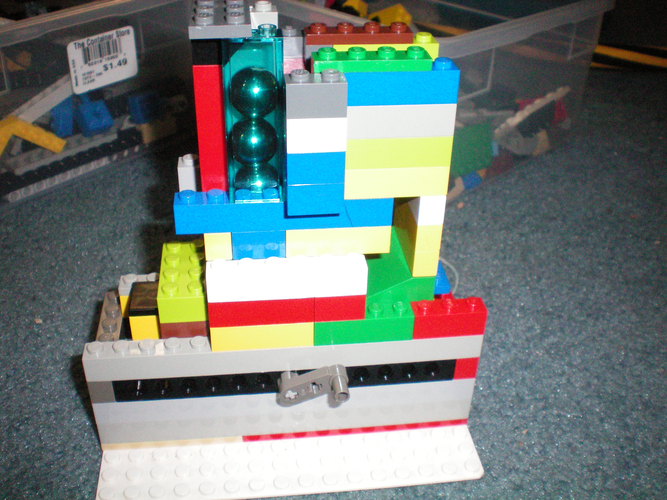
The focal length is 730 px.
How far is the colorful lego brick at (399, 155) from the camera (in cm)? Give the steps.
Opposite edges: (346, 154), (451, 151)
Actual size ≈ 3.1 cm
Size in the image = √((451 − 346)² + (154 − 151)²) = 105 px
Distance = focal length × actual size ÷ size in the image = 730 × 3.1 ÷ 105 = 21.6 cm
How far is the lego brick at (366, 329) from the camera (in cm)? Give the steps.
Opposite edges: (314, 325), (414, 318)
Actual size ≈ 3.2 cm
Size in the image = √((414 − 314)² + (325 − 318)²) = 100 px
Distance = focal length × actual size ÷ size in the image = 730 × 3.2 ÷ 100 = 23.4 cm
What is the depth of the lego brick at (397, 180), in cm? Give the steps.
Opposite edges: (344, 184), (448, 180)
Actual size ≈ 3.1 cm
Size in the image = √((448 − 344)² + (184 − 180)²) = 104 px
Distance = focal length × actual size ÷ size in the image = 730 × 3.1 ÷ 104 = 21.8 cm
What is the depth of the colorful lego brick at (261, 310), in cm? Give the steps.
Opposite edges: (208, 315), (314, 310)
Actual size ≈ 3.3 cm
Size in the image = √((314 − 208)² + (315 − 310)²) = 106 px
Distance = focal length × actual size ÷ size in the image = 730 × 3.3 ÷ 106 = 22.7 cm
